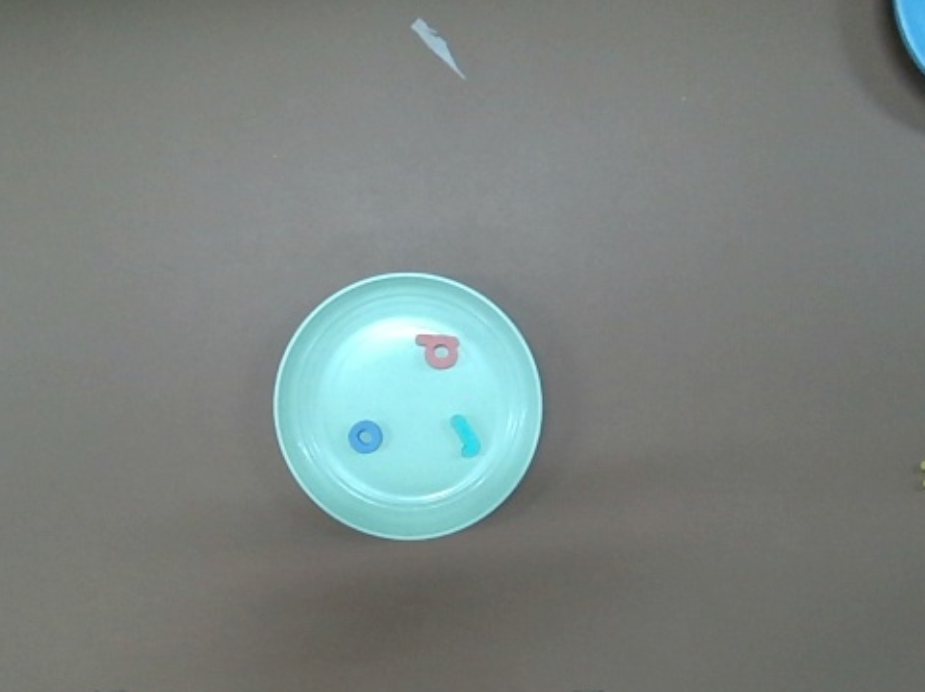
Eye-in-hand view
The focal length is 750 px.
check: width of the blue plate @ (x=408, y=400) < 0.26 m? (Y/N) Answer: Y
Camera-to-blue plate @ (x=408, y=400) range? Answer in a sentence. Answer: I'd say 0.568 m.
